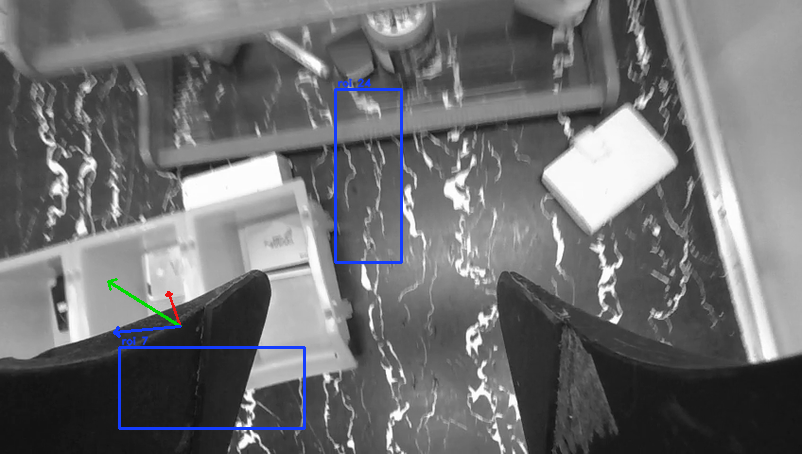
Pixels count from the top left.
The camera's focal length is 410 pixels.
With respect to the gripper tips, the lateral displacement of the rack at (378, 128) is 0.012 metres to the left.
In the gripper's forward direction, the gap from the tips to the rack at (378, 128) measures 0.271 metres.
